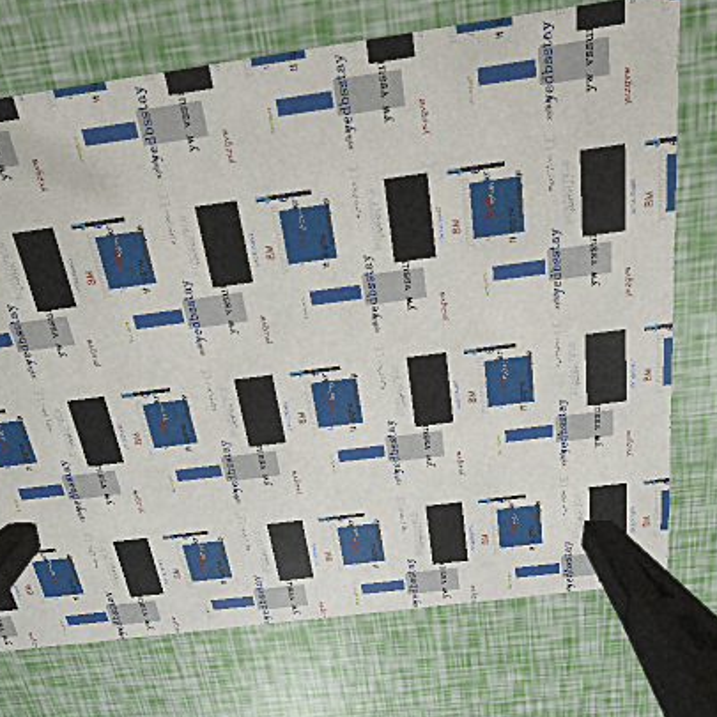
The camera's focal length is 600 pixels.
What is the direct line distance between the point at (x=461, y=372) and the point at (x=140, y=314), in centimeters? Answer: roughly 11.2 cm
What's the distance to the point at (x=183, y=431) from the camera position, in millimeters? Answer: roughly 219 mm
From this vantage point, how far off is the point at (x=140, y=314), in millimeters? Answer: roughly 202 mm
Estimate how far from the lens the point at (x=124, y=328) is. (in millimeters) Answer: roughly 204 mm
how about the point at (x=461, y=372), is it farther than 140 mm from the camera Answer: yes
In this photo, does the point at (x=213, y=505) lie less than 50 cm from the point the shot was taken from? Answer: yes
